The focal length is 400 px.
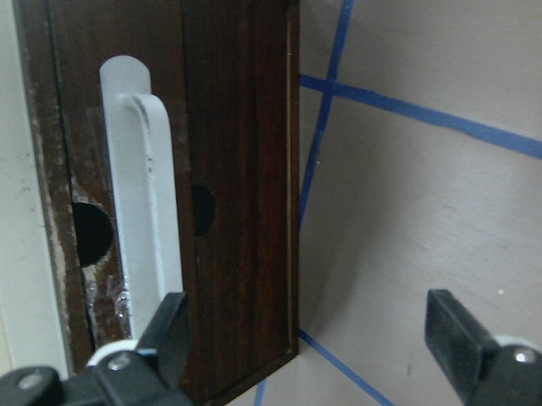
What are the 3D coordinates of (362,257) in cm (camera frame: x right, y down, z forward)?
(7.0, 4.7, 32.9)

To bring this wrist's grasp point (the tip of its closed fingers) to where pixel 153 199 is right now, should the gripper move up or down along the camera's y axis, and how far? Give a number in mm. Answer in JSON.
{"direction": "up", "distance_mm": 40}

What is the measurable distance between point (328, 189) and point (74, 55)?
0.691ft

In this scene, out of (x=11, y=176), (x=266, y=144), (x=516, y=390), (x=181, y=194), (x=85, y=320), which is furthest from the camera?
(x=266, y=144)

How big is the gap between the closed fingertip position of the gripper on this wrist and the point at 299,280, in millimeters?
229

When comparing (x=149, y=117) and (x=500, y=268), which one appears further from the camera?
(x=500, y=268)

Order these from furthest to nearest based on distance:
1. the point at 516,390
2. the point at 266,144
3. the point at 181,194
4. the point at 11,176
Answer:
the point at 266,144 > the point at 181,194 > the point at 11,176 > the point at 516,390

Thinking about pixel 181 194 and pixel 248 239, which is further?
pixel 248 239

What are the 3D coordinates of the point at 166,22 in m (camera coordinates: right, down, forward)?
(-0.069, -0.110, 0.244)

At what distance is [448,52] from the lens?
25.5cm

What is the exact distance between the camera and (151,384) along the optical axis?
0.289 ft

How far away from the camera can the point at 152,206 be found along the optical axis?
0.723 ft

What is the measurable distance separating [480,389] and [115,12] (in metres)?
0.24

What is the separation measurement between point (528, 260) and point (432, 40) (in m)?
0.15

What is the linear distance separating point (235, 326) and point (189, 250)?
0.290ft

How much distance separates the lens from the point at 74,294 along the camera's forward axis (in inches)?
8.98

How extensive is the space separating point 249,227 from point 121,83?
147 mm

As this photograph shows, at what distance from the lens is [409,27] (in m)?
0.27

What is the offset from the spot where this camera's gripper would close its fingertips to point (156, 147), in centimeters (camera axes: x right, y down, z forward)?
(-7.7, -6.8, 5.4)

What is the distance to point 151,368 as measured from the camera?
0.10 metres

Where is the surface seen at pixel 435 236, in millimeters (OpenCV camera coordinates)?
(112, 25, 282)

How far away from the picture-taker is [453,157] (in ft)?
0.87

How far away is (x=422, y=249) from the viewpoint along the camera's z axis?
0.29m

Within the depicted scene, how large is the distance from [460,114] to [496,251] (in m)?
0.09

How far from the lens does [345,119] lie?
0.32 m

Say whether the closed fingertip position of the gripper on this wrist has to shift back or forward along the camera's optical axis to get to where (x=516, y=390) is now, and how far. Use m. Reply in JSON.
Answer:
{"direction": "back", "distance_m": 0.078}
